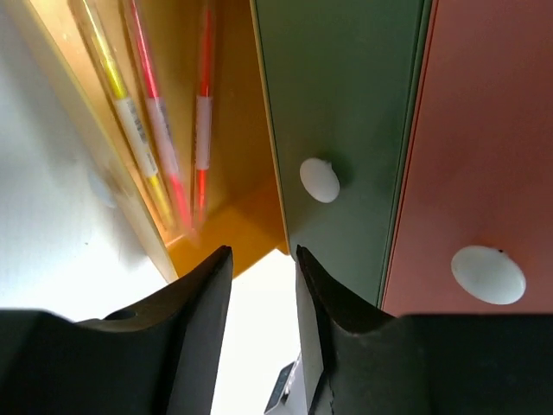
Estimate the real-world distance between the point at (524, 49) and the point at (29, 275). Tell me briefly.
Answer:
Looks like 24.3cm.
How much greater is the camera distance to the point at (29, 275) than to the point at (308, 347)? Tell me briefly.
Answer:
10.8cm farther.
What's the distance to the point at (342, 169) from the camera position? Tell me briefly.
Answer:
Maybe 13.9cm.
